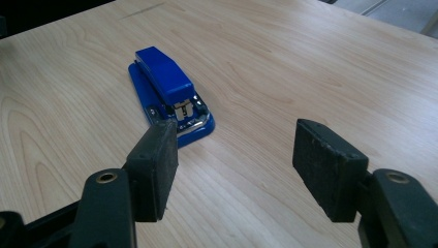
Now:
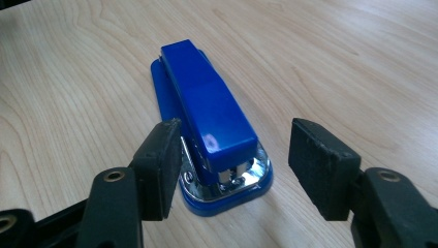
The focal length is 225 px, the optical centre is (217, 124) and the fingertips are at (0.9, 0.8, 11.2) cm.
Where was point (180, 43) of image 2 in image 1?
[148, 49]
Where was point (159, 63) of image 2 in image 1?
[134, 65]
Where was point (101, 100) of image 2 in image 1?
[93, 93]
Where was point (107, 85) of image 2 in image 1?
[96, 83]
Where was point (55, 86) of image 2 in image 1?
[55, 88]
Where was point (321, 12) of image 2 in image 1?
[248, 27]
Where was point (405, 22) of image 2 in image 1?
[303, 31]
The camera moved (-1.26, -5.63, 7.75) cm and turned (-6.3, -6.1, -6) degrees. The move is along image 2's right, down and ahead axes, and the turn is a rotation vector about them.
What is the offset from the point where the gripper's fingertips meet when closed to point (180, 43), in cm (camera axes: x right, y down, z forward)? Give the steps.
Same point in image 1: (148, 49)
Lens distortion: small
With the camera's turn undone = (148, 49) rotated by (6.3, 6.1, 6) degrees = (181, 17)
Shift in y = 17 - 43 = -26 px
Pixels from centre = 17 - 124 = -107 px
Depth = (focal length * move down - pixels from centre * move ahead) / shift = (225 * (-5.63) - (-107) * 7.75) / (-26) = (-1266.75 - (-829.25)) / (-26) = -437.5 / (-26) = 16.8 cm
Right of the camera = (x - centre x) * depth / focal length = (180 - 217) * 16.8 / 225 = -2.8 cm
Down from the camera = (y - centre y) * depth / focal length = (43 - 124) * 16.8 / 225 = -6.0 cm
Offset = (right, down, depth) - fingertips = (-2.8, -6.0, 16.8) - (0.9, 0.8, 11.2) = (-3.7, -6.8, 5.6) cm
Would closing now pinch that exact spot? no
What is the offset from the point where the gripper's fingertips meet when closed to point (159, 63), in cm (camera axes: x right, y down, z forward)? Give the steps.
Same point in image 1: (134, 65)
Lens distortion: small
With the camera's turn undone = (134, 65) rotated by (6.3, 6.1, 6) degrees = (166, 33)
Shift in y = 33 - 63 = -30 px
Pixels from centre = 33 - 124 = -91 px
Depth = (focal length * move down - pixels from centre * move ahead) / shift = (225 * (-5.63) - (-91) * 7.75) / (-30) = (-1266.75 - (-705.25)) / (-30) = -561.5 / (-30) = 18.7 cm
Right of the camera = (x - centre x) * depth / focal length = (159 - 217) * 18.7 / 225 = -4.8 cm
Down from the camera = (y - centre y) * depth / focal length = (63 - 124) * 18.7 / 225 = -5.1 cm
Offset = (right, down, depth) - fingertips = (-4.8, -5.1, 18.7) - (0.9, 0.8, 11.2) = (-5.7, -5.9, 7.5) cm
Would closing now pinch that exact spot? no
